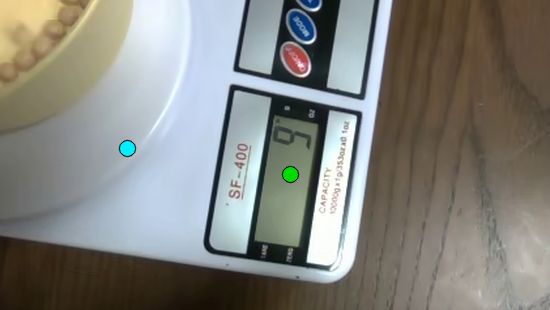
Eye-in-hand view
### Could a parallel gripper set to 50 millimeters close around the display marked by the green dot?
Yep.

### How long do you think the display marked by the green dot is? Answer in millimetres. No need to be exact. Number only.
52

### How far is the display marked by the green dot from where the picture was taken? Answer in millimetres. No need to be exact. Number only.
174

